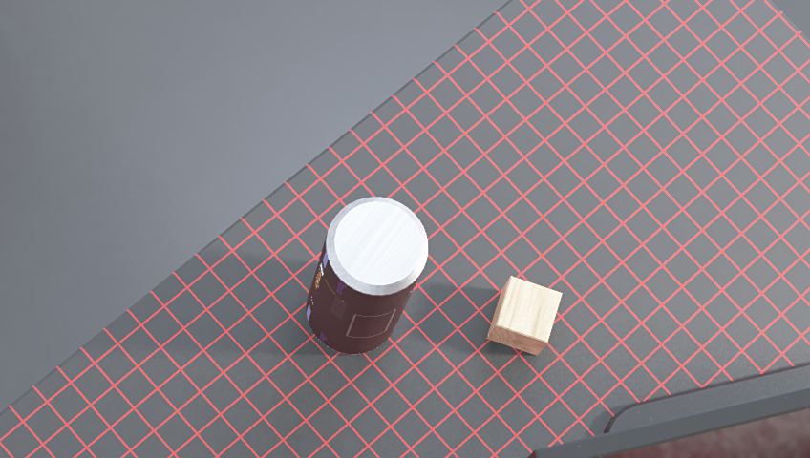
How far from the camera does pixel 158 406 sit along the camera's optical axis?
1.172m

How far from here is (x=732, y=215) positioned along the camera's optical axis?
125.1 centimetres

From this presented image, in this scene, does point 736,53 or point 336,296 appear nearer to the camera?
point 336,296

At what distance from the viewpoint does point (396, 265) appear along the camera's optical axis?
1074 millimetres

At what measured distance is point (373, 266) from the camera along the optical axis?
107.2 centimetres

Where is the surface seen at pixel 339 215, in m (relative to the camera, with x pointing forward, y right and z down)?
(1.081, -0.034, -0.007)

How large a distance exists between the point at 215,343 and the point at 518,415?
177 millimetres

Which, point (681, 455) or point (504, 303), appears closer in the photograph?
point (681, 455)

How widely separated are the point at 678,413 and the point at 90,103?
0.898 metres

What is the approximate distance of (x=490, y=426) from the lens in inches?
46.97

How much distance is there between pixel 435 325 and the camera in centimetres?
120.7

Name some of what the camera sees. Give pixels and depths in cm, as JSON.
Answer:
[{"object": "can", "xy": [366, 274], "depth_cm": 107.1}]

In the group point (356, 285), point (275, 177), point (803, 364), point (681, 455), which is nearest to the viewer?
point (681, 455)

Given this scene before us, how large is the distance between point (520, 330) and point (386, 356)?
7.9 cm

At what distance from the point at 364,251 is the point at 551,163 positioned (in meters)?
0.209

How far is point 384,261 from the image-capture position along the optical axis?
1.074 metres

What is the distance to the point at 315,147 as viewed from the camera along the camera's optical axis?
1.960 meters

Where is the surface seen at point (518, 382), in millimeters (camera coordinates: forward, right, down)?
(1203, 65, 88)
